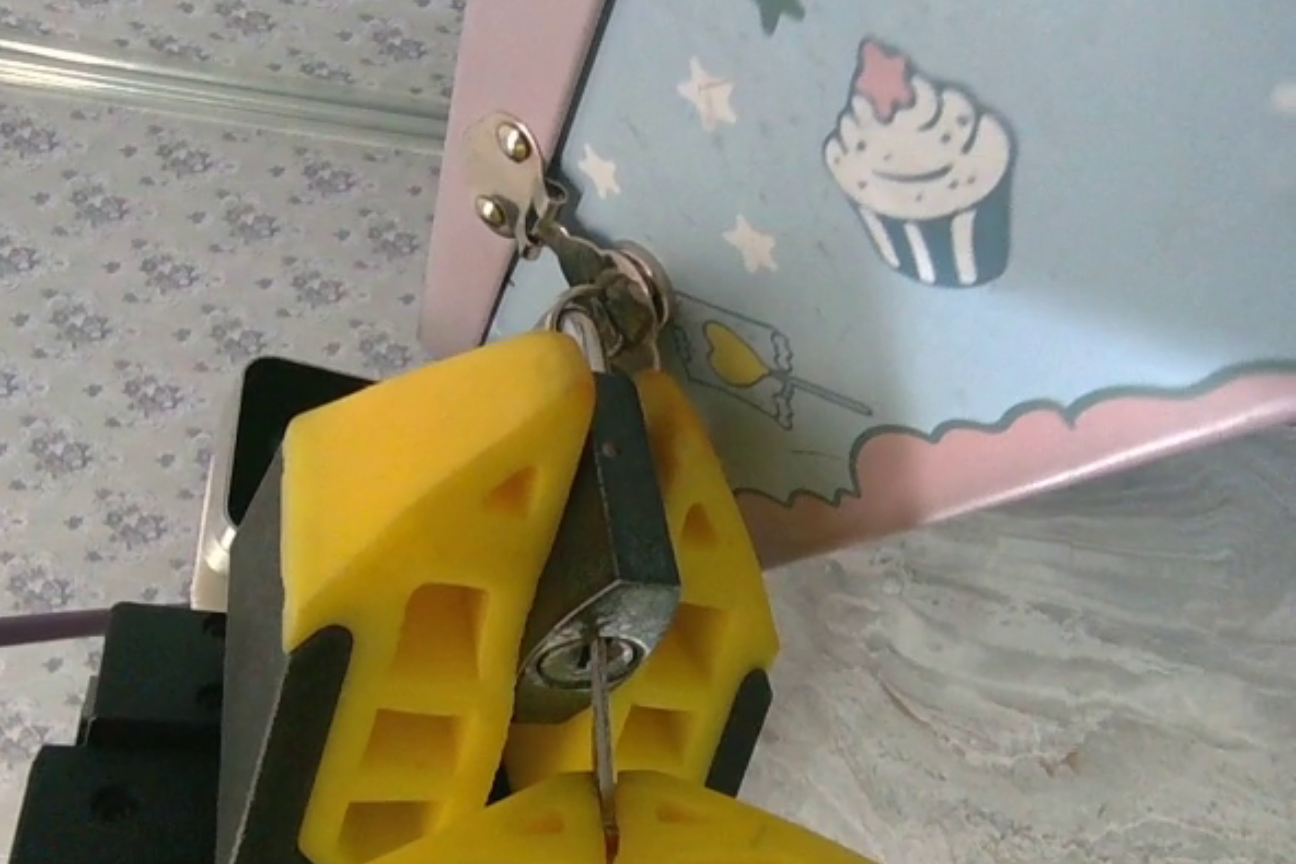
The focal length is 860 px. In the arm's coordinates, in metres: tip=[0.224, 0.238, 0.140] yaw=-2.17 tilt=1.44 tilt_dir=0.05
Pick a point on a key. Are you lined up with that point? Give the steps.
Key: pixel (600, 733)
Spot straight below the gripper: (607, 814)
Error right in the image ≈ 0.010 m
Error up in the image ≈ 0.006 m
Image right, in the arm's axes = (cos(yaw), sin(yaw)) = (cos(-2.17), sin(-2.17)) = (-0.564, -0.826)
Image up, in the arm's axes = (-sin(yaw), cos(yaw)) = (0.826, -0.564)
Move = error right × image right + error up × image up = 0.010 × (-0.564, -0.826) + 0.006 × (0.826, -0.564) = (-0.001, -0.012) m
New position = tip + move = (0.224, 0.238) + (-0.001, -0.012) = (0.223, 0.226) m
Length of the move = √((-0.001)² + (-0.012)²) = 0.012 m
Lined up (within 0.02 m)? 0.012 < 0.02, so yes
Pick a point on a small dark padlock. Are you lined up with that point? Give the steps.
Small dark padlock: pixel (622, 539)
Spot straight below the gripper: (607, 814)
Error right in the image ≈ 0.025 m
Error up in the image ≈ 0.022 m
Image right, in the arm's axes = (cos(yaw), sin(yaw)) = (cos(-2.17), sin(-2.17)) = (-0.564, -0.826)
Image up, in the arm's axes = (-sin(yaw), cos(yaw)) = (0.826, -0.564)
Move = error right × image right + error up × image up = 0.025 × (-0.564, -0.826) + 0.022 × (0.826, -0.564) = (0.004, -0.033) m
New position = tip + move = (0.224, 0.238) + (0.004, -0.033) = (0.228, 0.205) m
Length of the move = √(0.004² + (-0.033)²) = 0.033 m
Lined up (within 0.02 m)? 0.033 ≥ 0.02, so no
